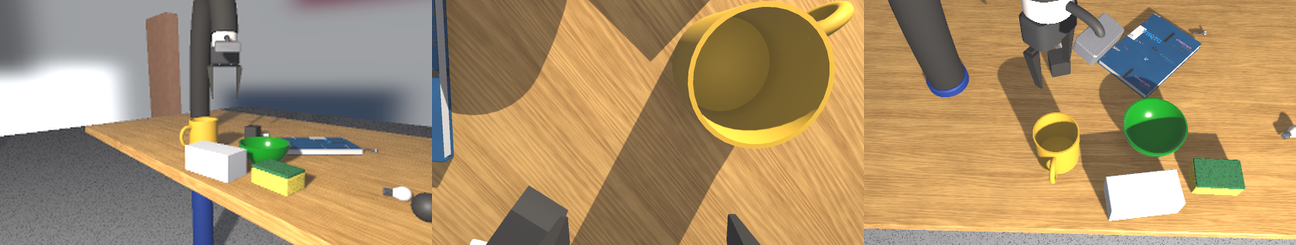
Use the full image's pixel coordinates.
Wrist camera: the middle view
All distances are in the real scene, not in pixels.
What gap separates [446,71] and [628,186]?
184 mm

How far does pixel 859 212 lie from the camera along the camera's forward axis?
317 mm

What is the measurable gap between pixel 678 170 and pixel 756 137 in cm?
10.7

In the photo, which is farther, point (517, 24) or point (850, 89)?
point (850, 89)

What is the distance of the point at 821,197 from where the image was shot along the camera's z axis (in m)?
0.312

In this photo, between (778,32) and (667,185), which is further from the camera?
(667,185)

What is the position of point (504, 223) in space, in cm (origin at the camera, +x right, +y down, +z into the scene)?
(-11.5, 8.1, 26.3)

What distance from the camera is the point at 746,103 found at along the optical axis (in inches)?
11.10

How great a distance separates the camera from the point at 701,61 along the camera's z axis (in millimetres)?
273

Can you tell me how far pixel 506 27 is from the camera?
0.266 meters

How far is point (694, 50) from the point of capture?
0.603 feet

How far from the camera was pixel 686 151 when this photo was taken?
0.975 feet

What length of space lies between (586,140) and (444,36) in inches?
5.61

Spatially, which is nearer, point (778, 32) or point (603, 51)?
point (778, 32)

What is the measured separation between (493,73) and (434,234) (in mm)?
169

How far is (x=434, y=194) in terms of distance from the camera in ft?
0.991

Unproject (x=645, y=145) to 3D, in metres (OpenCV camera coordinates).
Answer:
(-0.002, 0.020, 0.295)
